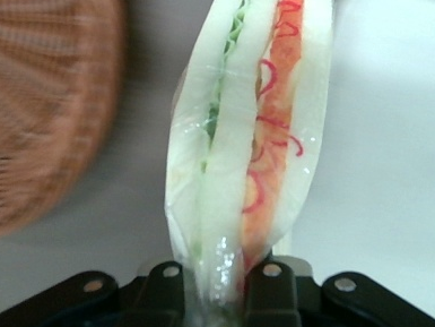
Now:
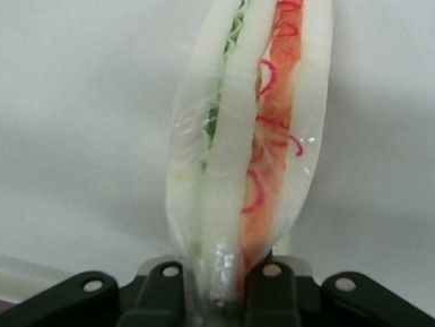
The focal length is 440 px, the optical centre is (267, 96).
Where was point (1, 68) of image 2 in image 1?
[337, 175]
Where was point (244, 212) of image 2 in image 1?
moved
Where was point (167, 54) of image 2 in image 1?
out of view
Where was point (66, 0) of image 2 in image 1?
[391, 130]
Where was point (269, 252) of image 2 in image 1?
on the gripper
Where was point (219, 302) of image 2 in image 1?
moved
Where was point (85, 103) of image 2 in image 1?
[394, 198]
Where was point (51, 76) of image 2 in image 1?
[373, 180]
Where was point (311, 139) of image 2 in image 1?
moved
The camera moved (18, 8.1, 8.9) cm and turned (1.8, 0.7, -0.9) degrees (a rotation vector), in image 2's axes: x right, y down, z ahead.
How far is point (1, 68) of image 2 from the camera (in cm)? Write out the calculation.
Match in image 1: (337, 175)
Lens distortion: small
With the camera's turn undone = (337, 175) rotated by (-1.8, -0.7, 0.9) degrees = (331, 190)
Disparity in x = 331 - 1 = 330 px
Pixels from centre = 331 - 267 = 64 px
Depth = (focal length * move right - pixels from centre * move ahead) / disparity = (440 * 18 - 64 * 8.9) / 330 = (7920 - 569.6) / 330 = 7350.4 / 330 = 22.3 cm
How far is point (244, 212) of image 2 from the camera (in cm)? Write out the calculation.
Match in image 1: it moved, so can't triangulate
Estimated depth: about 13.3 cm
